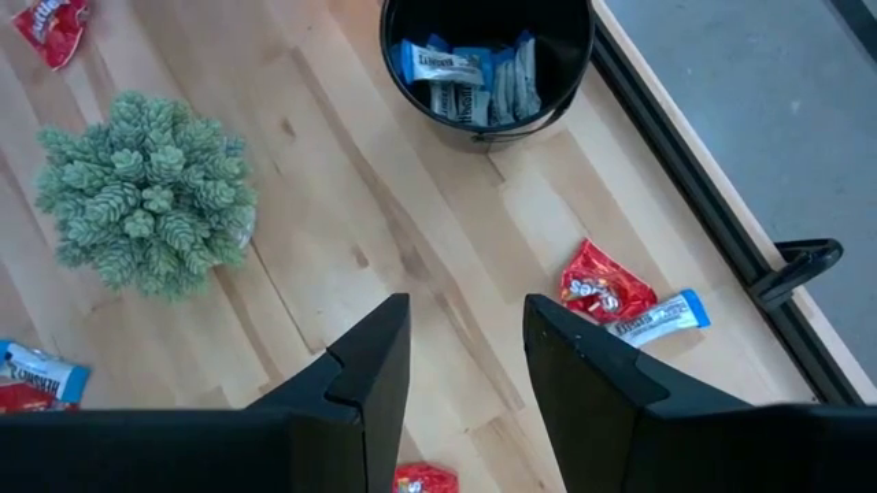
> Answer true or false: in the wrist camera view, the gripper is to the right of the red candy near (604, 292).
False
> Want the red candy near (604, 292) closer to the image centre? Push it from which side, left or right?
Right
